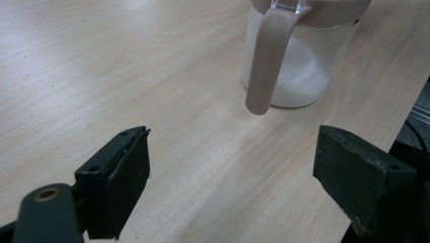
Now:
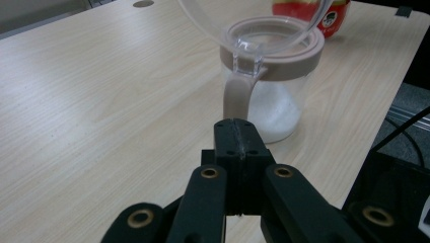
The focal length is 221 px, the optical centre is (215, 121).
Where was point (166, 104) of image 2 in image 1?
[179, 63]
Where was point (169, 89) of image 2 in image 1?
[183, 48]
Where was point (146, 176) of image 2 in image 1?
[156, 133]
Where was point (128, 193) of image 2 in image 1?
hidden
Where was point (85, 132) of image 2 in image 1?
[90, 85]
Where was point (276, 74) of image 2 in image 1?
[320, 15]
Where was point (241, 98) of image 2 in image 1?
[280, 37]
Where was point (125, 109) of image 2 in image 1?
[133, 65]
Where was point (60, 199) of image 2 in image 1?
[60, 151]
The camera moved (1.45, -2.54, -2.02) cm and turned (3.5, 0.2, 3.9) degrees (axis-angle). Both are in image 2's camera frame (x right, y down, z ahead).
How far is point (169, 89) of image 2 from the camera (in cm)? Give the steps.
Same point in image 1: (183, 48)
Lens distortion: small
With the camera's turn undone = (183, 48) rotated by (-3.5, -0.2, -3.9) degrees = (178, 65)
Shift in y = 65 - 89 = -24 px
Pixels from centre = 65 - 121 = -56 px
Depth = (focal length * move down - pixels from centre * move ahead) / shift = (221 * (-2.54) - (-56) * (-2.02)) / (-24) = (-561.34 - 113.12) / (-24) = -674.46 / (-24) = 28.1 cm
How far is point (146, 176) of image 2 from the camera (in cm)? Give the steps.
Same point in image 1: (156, 133)
Lens distortion: small
With the camera's turn undone = (156, 133) rotated by (-3.5, -0.2, -3.9) degrees = (156, 151)
Shift in y = 151 - 176 = -25 px
Pixels from centre = 151 - 121 = 30 px
Depth = (focal length * move down - pixels from centre * move ahead) / shift = (221 * (-2.54) - 30 * (-2.02)) / (-25) = (-561.34 - (-60.6)) / (-25) = -500.74 / (-25) = 20.0 cm
